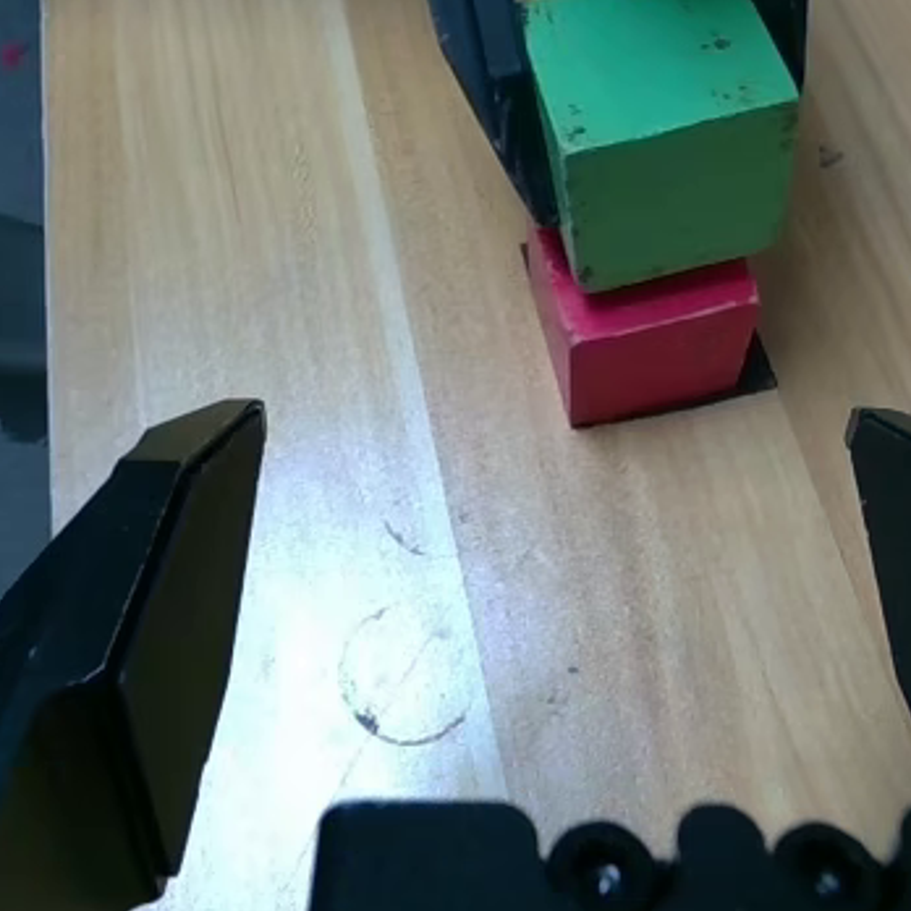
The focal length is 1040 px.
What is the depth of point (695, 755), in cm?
20.3
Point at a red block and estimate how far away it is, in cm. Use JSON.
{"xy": [655, 344], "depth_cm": 21.3}
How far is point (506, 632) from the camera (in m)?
0.219
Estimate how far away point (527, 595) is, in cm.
22.2
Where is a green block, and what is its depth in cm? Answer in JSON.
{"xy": [668, 95], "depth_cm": 17.9}
